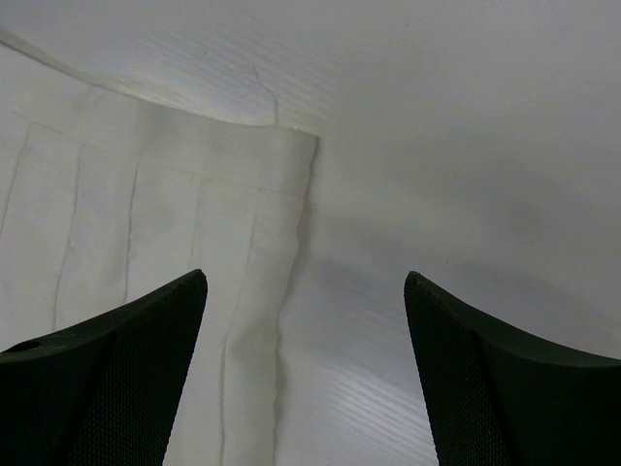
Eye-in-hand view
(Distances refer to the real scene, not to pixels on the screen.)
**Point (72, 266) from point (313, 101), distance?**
About 17.5 cm, straight-line.

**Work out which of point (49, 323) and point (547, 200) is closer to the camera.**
Point (547, 200) is closer.

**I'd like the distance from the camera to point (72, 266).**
About 22.9 cm from the camera.

